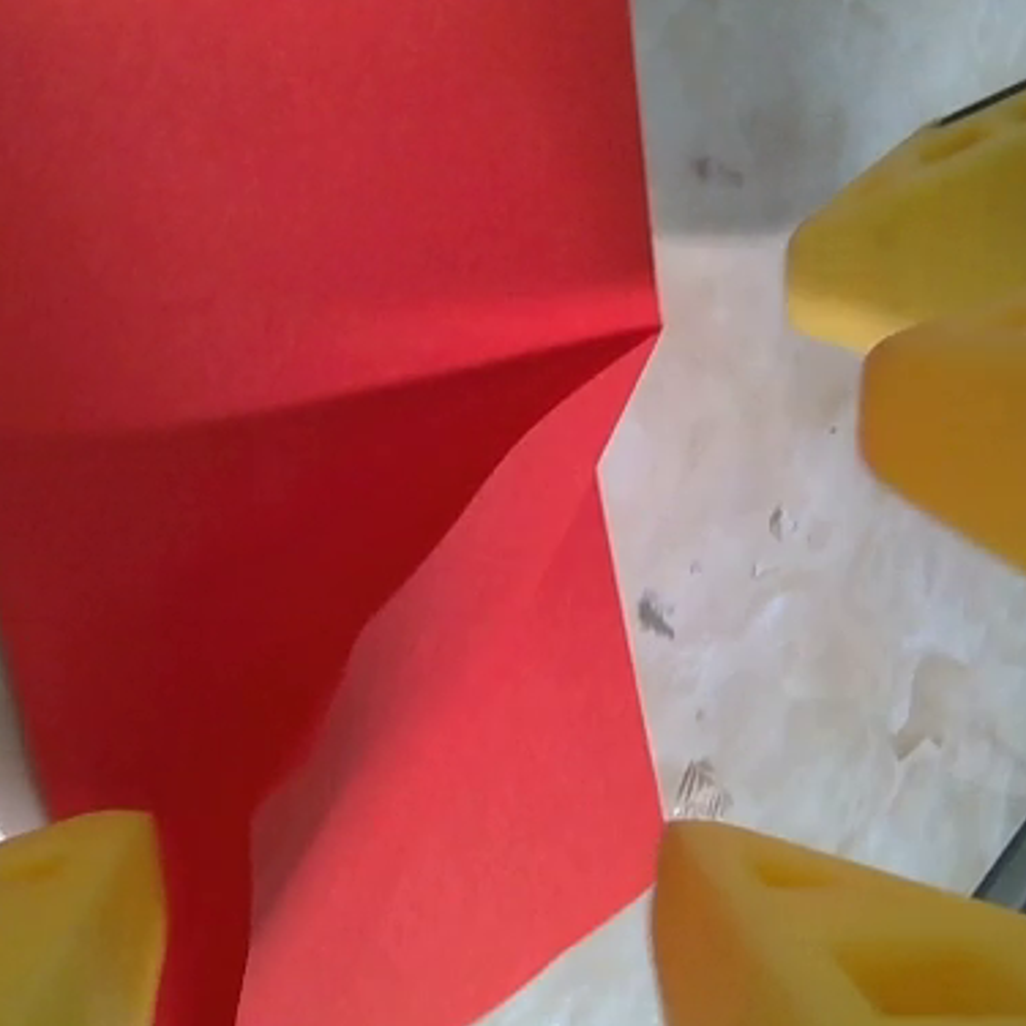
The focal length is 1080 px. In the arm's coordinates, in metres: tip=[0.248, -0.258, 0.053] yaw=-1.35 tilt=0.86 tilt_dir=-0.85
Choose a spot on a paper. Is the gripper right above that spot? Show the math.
Paper: pixel (282, 304)
Where the gripper would land: (163, 759)
Error right in the image ≈ 0.017 m
Error up in the image ≈ 0.052 m
Image right, in the arm's axes = (cos(yaw), sin(yaw)) = (cos(-1.35), sin(-1.35)) = (0.219, -0.976)
Image up, in the arm's axes = (-sin(yaw), cos(yaw)) = (0.976, 0.219)
Move = error right * image right + error up * image up = 0.017 * (0.219, -0.976) + 0.052 * (0.976, 0.219) = (0.054, -0.005) m
Target = tip + move = (0.248, -0.258) + (0.054, -0.005) = (0.302, -0.263) m
Distance to move = sqrt(0.054^2 + (-0.005)^2) = 0.054 m
Lined up (within 0.02 m)? 0.054 >= 0.02, so no
